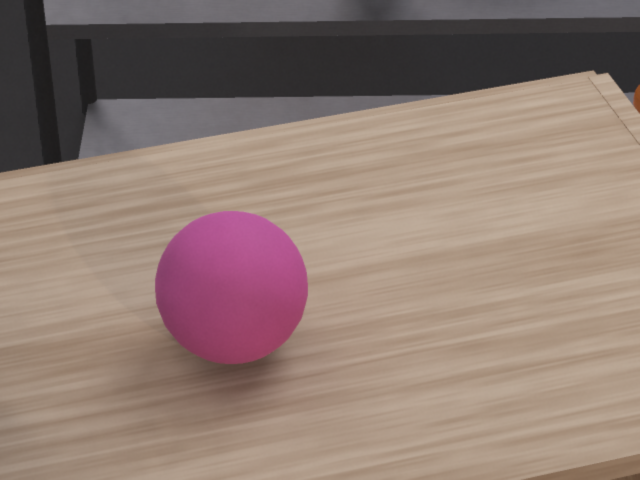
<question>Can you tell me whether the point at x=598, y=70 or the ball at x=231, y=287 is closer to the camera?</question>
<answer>ball at x=231, y=287</answer>
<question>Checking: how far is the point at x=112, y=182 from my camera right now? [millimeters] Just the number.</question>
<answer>580</answer>
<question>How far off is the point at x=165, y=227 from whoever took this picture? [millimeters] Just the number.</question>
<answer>562</answer>
